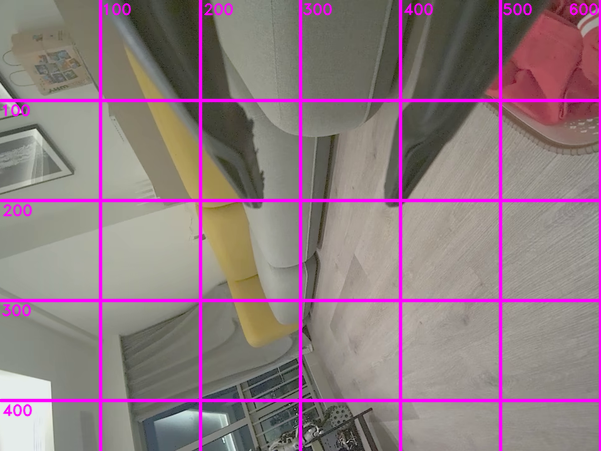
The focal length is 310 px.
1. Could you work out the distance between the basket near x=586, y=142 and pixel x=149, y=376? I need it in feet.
About 13.5 feet.
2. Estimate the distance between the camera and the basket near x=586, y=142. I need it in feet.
About 1.0 feet.
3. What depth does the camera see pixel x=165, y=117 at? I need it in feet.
About 4.9 feet.
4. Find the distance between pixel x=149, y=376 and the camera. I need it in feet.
About 11.2 feet.
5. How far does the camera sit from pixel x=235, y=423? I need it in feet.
About 10.9 feet.
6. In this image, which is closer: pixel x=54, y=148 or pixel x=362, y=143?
Pixel x=362, y=143.
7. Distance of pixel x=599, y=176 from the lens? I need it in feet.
About 1.4 feet.
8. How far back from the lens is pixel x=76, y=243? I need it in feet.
About 7.6 feet.
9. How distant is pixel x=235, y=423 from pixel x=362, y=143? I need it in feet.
About 11.5 feet.
